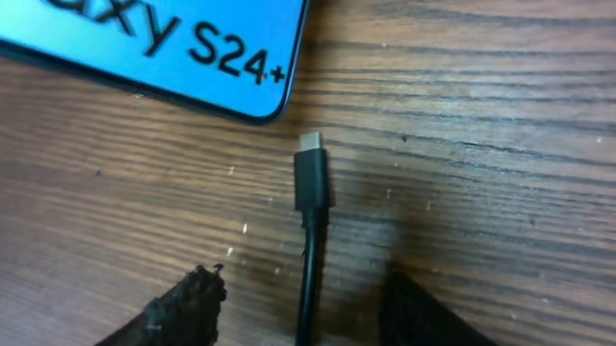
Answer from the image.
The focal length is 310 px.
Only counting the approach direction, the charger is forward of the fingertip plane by 15 mm.
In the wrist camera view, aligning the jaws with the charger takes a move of 1 mm right and 4 mm up.
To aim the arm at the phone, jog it 31 mm left and 69 mm up.
